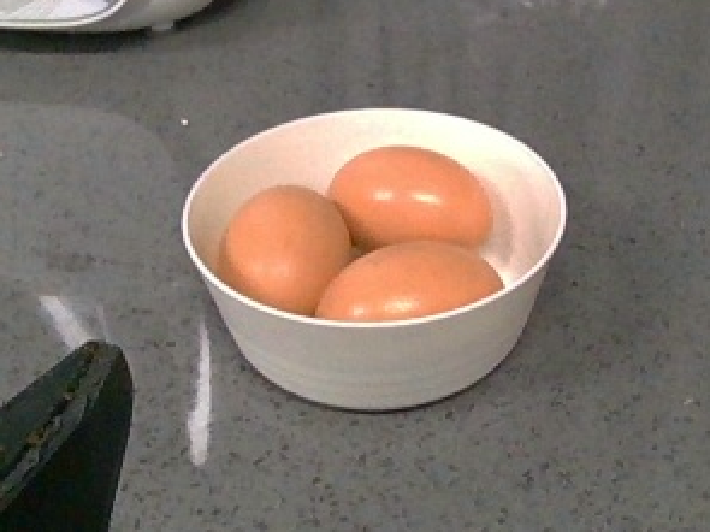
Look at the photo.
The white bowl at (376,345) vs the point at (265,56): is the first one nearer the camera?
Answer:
Yes
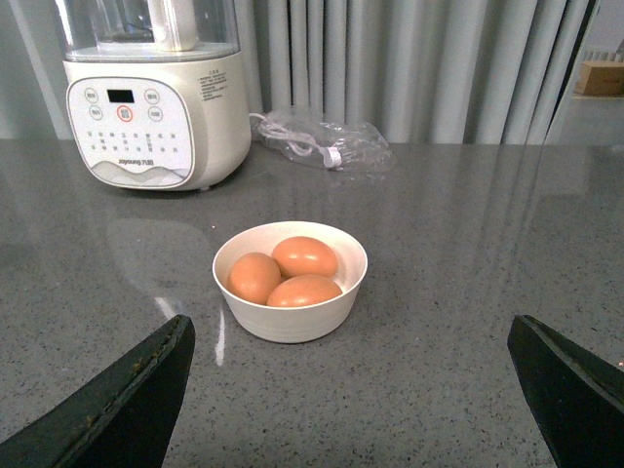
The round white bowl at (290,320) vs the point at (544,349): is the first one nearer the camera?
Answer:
No
